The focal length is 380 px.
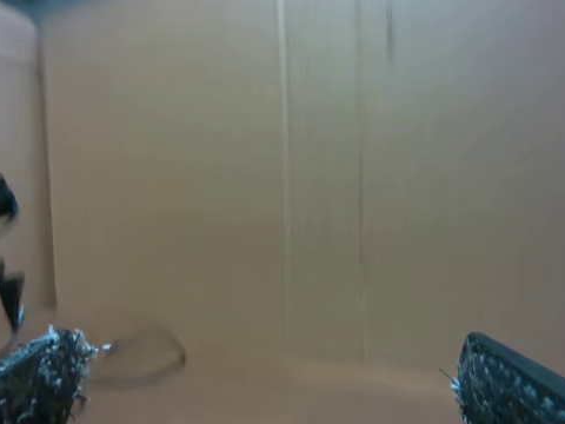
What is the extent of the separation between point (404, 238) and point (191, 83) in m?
0.516

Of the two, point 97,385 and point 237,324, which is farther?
point 237,324

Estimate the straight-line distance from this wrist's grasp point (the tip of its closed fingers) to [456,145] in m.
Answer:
0.569

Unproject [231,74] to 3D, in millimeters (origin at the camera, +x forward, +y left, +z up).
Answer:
(735, 99, 265)

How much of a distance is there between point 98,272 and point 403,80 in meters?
0.805

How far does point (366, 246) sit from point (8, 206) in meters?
0.555

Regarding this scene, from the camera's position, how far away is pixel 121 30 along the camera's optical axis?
0.851m

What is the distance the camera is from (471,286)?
0.583 meters

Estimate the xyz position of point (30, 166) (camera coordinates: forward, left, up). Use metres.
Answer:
(0.993, 0.670, 0.120)

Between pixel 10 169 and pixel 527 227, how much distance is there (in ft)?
3.701

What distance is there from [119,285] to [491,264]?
30.61 inches

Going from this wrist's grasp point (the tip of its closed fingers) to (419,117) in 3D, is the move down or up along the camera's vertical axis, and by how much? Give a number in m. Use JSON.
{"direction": "up", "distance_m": 0.183}

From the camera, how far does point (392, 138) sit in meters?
0.618

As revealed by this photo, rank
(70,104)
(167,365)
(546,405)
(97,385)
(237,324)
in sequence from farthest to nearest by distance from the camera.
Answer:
1. (70,104)
2. (237,324)
3. (167,365)
4. (97,385)
5. (546,405)

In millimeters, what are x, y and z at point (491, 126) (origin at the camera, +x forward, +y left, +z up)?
(558, -305, 124)

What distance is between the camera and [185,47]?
2.550 ft

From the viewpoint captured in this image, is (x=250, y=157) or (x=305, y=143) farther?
(x=250, y=157)

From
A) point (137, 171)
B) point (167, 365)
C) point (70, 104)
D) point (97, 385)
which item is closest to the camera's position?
point (97, 385)

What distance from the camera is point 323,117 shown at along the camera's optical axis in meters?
0.664

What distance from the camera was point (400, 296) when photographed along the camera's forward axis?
628mm

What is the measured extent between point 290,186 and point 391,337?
31.1 centimetres

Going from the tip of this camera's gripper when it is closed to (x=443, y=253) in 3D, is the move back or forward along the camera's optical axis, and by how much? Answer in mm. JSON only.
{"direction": "forward", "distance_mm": 502}

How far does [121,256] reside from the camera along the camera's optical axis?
0.890 m

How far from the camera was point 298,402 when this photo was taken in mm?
547

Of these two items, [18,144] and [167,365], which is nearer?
[167,365]

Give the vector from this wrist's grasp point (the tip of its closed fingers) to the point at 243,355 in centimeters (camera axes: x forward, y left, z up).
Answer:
(61.0, 7.1, -23.0)

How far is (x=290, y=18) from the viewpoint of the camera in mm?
674
